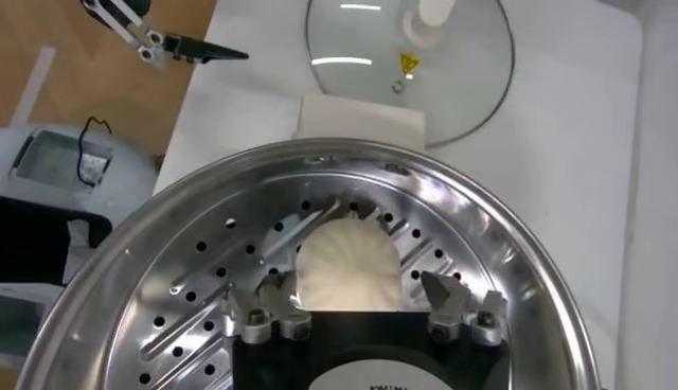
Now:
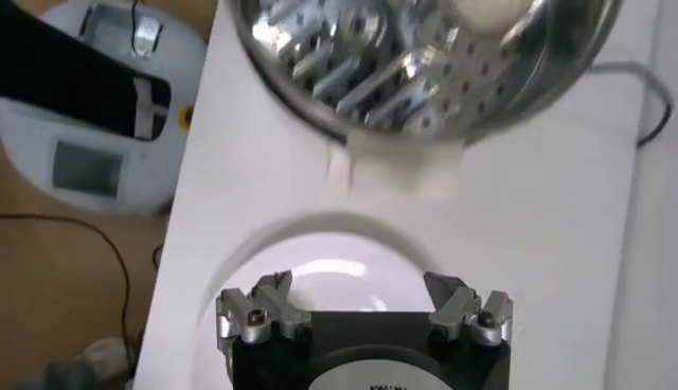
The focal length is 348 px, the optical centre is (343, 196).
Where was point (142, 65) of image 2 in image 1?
[82, 200]
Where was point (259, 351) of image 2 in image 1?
on the gripper
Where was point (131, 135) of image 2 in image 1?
[60, 280]
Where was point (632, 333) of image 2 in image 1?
out of view
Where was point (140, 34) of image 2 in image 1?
[86, 163]
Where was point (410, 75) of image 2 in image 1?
out of view
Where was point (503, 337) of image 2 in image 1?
on the gripper
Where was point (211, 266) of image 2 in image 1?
out of view
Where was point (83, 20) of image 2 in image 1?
[20, 149]
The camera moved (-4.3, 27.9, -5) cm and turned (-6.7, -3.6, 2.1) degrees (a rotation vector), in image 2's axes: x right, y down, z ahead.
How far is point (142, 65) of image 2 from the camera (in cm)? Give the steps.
In image 1: (82, 200)
Lens distortion: small
Corrected for the turn = (82, 200) rotated by (6.7, 3.6, -2.1) degrees = (113, 169)
Shift in y = 169 - 65 = 104 px
Pixels from centre = 169 - 196 = -27 px
Depth = (focal length * move down - pixels from centre * move ahead) / shift = (348 * 27.9 - (-27) * (-5)) / 104 = (9709.2 - 135) / 104 = 9574.2 / 104 = 92.1 cm
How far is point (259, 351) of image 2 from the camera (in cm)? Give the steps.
In image 1: it moves with the camera, so can't triangulate
Depth by eye: about 13.5 cm
